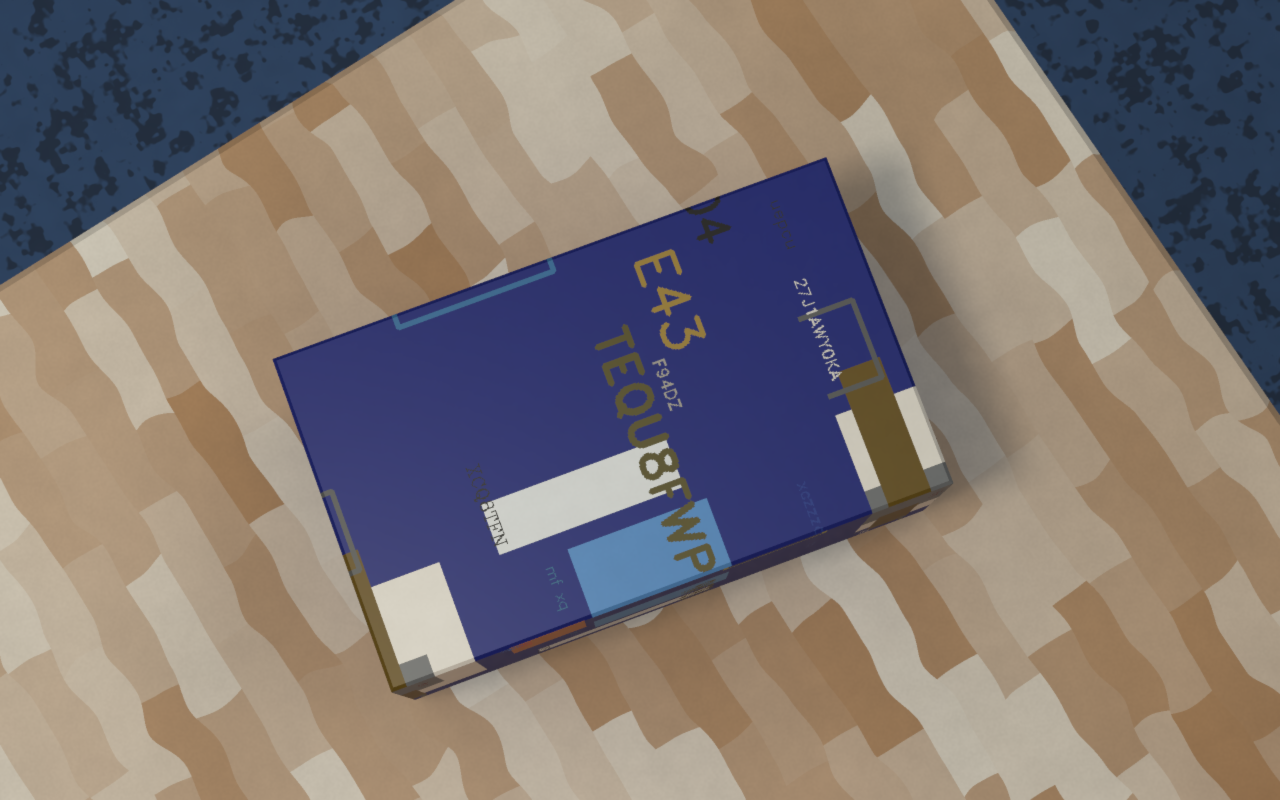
Could you check if the box at [612, 430] is closer to the camera than 26 centimetres?
Answer: No
Let me know the depth of pixel [906, 486].
Answer: 56.7 centimetres
the depth at pixel [739, 660]?
Answer: 62.4 centimetres
Quick one: pixel [1077, 548] nearer the lens than pixel [148, 57]?
Answer: Yes
